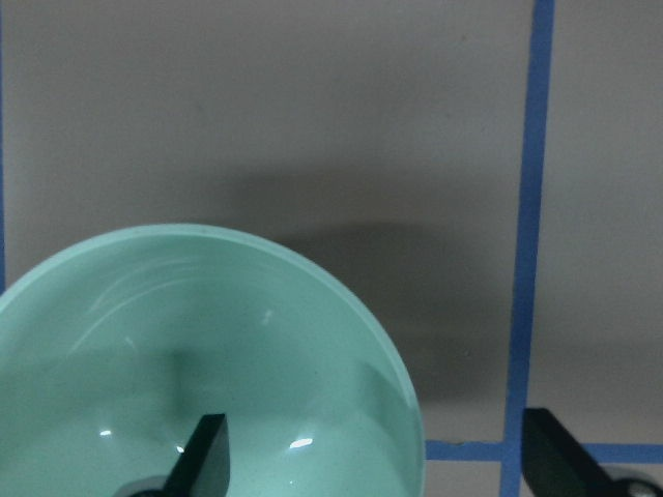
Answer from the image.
Where do I need to move, side to side and up and down, to be pointing at the green bowl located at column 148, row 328 in centimeters?

8.7 centimeters left, then 2.2 centimeters up

